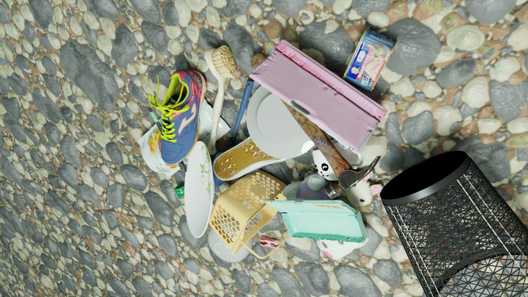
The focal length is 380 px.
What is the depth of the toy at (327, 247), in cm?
85.7
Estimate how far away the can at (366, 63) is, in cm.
67.6
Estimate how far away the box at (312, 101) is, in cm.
68.1
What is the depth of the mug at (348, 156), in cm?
76.0
